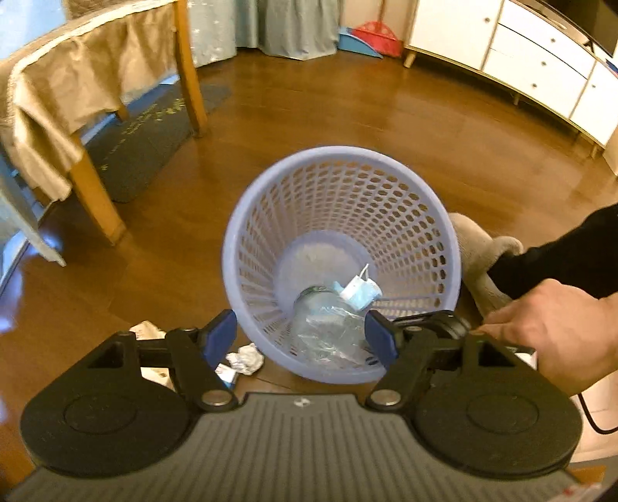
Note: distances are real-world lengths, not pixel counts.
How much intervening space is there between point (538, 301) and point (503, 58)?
1395 millimetres

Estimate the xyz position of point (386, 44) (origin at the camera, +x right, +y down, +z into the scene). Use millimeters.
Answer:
(427, -1026, 1151)

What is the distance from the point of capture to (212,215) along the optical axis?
558 mm

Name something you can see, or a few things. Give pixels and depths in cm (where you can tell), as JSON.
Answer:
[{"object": "blue-white scrap", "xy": [359, 293]}, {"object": "lilac mesh basket", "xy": [343, 201]}, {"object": "cloth-draped chair", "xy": [77, 100], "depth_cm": 27.2}]

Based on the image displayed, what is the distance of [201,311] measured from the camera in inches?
17.56

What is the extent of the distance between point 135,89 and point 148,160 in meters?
0.291

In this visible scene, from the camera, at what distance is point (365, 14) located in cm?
110.8

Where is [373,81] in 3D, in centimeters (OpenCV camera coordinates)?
(28.2, -65.0, 97.9)

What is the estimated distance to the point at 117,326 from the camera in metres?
0.414

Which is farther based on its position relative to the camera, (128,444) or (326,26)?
(326,26)

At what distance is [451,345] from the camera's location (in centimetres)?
8.3

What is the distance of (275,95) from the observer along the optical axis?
0.851 meters

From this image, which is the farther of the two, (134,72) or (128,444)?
(134,72)

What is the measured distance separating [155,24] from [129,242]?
16.86 inches

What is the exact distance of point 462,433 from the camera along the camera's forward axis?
43mm

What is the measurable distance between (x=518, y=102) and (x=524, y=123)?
0.974 ft

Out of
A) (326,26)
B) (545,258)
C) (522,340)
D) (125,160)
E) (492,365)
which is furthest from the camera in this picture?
(326,26)

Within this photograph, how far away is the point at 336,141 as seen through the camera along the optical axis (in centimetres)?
71.7
